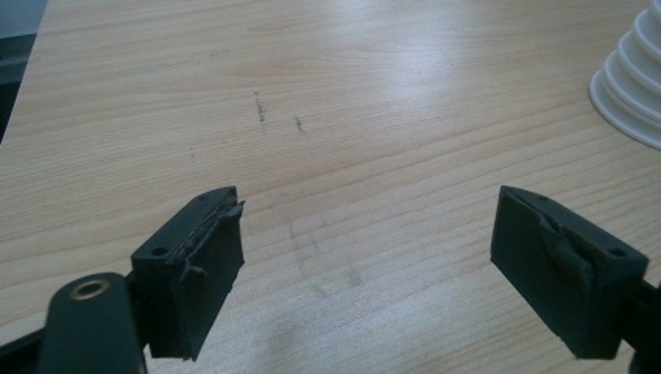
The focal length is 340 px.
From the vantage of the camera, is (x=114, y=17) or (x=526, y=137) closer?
(x=526, y=137)

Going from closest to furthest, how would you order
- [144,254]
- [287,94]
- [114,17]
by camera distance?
[144,254] → [287,94] → [114,17]

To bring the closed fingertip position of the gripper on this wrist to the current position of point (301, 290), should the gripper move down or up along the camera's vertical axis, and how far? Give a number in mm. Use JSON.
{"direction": "down", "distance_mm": 37}

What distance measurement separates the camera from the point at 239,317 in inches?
5.46

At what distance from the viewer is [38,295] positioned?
0.470 feet

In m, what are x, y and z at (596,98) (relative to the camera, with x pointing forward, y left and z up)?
(0.212, -0.168, 0.056)

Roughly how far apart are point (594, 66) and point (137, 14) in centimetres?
36.4

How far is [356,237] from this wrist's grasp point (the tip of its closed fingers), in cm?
5.0

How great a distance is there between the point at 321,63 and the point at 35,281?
20.4 centimetres

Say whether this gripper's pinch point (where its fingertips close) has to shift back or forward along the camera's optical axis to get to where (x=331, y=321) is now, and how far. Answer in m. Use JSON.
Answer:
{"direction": "forward", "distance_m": 0.024}

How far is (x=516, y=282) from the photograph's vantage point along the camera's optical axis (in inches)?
3.48

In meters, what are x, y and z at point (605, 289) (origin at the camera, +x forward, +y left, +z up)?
(0.063, -0.052, -0.019)

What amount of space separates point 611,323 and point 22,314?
0.198m

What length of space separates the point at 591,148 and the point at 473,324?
134 mm

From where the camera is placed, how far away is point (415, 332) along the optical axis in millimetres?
135

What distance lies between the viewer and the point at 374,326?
13.6 cm

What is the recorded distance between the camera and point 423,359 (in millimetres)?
129

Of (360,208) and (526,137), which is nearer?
(360,208)

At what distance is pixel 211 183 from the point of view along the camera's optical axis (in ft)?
0.590

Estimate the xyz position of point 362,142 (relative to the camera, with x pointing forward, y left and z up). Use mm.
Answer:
(197, -18, 26)

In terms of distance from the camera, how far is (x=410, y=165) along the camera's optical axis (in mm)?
186

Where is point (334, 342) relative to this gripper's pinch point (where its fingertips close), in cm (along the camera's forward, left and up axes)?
(1.9, 0.8, -5.4)

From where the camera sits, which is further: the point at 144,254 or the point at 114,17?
the point at 114,17

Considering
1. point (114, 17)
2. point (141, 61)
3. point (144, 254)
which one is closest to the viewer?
point (144, 254)

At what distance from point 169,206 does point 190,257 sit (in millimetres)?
115

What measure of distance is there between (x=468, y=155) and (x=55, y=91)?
27.0cm

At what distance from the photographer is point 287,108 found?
215 mm
